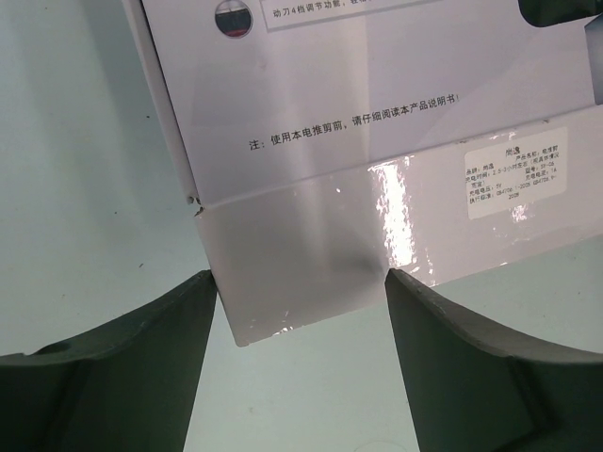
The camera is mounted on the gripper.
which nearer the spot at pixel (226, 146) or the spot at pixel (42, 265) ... The spot at pixel (226, 146).
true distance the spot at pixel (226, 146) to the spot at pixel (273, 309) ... 66 millimetres.
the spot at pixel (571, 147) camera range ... 157 millimetres.
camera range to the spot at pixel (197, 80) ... 125 millimetres.
